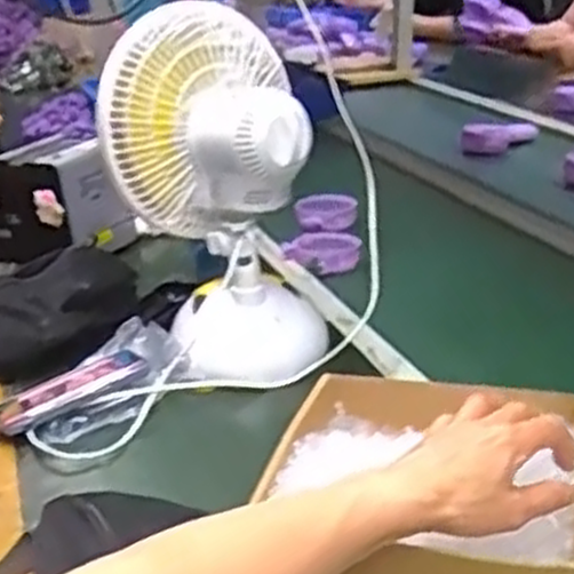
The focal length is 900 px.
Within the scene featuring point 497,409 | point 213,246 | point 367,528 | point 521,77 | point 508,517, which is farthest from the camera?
point 521,77

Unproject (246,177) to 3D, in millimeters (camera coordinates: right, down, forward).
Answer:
(-37, -94, 812)

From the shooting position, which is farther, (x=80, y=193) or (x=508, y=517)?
(x=80, y=193)

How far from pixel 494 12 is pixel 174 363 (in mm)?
1682

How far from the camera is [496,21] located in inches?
89.07

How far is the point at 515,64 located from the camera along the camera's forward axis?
2646mm

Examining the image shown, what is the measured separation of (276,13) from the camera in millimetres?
2709

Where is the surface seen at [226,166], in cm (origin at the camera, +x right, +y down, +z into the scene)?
(-5.3, -10.3, 80.5)

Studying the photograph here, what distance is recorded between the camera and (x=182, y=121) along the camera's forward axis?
0.836 meters

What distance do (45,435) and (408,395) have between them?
1.056 feet

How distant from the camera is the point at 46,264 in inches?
41.03

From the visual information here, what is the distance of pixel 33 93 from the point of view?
8.089ft

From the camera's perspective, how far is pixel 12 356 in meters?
0.895

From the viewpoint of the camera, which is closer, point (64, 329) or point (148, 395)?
point (148, 395)

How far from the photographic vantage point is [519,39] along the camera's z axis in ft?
7.572

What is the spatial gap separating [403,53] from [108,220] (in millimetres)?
1393

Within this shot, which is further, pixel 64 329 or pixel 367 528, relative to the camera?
pixel 64 329

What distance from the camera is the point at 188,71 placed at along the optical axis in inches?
33.44

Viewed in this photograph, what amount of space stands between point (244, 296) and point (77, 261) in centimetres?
28.7

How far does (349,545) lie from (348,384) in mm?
296

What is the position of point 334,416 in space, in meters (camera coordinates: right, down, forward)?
(0.038, 0.104, 0.714)

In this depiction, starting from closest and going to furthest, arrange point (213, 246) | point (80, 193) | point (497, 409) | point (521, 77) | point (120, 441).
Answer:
1. point (497, 409)
2. point (120, 441)
3. point (213, 246)
4. point (80, 193)
5. point (521, 77)

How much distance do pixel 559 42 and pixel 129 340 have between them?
170.2 centimetres
